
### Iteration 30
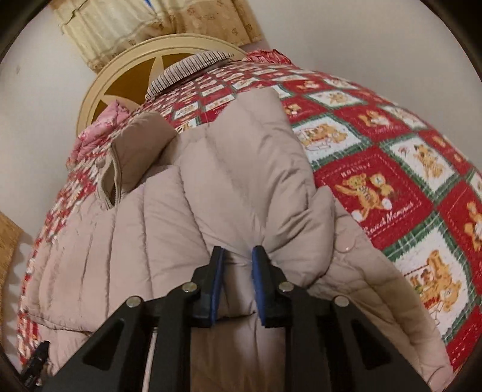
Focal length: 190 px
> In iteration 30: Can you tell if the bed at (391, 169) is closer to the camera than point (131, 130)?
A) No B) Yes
B

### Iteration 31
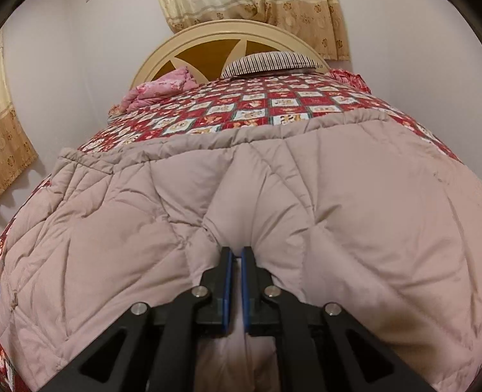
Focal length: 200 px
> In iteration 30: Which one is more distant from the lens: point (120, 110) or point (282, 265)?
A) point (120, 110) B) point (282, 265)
A
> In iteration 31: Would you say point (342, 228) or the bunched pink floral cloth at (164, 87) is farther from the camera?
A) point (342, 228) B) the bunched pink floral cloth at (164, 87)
B
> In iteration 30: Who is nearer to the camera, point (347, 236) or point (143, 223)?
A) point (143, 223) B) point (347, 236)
B
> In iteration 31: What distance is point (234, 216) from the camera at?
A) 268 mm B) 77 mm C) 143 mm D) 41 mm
C
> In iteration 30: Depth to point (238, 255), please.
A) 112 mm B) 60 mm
A
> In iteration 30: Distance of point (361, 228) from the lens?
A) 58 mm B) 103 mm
B
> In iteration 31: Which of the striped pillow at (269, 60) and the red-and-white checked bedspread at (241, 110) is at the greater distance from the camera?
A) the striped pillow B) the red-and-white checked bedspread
A
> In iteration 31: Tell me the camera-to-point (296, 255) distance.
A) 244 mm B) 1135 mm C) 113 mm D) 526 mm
C
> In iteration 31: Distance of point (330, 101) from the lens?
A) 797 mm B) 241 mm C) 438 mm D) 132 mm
C
